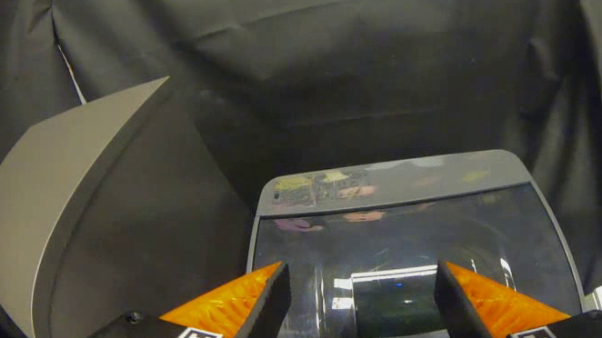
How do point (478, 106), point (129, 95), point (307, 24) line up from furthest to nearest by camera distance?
point (478, 106)
point (307, 24)
point (129, 95)

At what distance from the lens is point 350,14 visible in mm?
652

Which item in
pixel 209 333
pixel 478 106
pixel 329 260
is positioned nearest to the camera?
pixel 209 333

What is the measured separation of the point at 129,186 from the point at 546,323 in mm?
275

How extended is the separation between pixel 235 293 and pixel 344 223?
0.24 meters

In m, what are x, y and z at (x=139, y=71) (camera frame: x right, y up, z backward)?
(-0.528, 0.329, -0.791)

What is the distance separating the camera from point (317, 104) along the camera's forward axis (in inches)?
32.93

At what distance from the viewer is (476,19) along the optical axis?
23.63 inches

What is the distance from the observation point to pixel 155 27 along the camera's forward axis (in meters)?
0.71

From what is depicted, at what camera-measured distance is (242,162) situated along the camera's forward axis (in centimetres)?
102.1

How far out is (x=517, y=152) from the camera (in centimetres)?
92.8

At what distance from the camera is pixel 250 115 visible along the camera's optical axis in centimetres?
89.5

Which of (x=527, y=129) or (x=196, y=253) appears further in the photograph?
(x=527, y=129)

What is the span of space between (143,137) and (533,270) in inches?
16.43

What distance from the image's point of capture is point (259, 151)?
98.4 cm

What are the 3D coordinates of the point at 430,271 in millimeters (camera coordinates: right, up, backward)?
(134, -131, -285)

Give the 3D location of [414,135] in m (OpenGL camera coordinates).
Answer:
(0.352, 0.119, -0.879)

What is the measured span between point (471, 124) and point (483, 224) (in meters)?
0.69

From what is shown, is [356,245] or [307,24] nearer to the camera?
[356,245]

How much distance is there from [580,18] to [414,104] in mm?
600

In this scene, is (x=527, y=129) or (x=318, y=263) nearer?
(x=318, y=263)

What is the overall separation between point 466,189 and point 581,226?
2.677ft

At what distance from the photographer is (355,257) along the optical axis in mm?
325
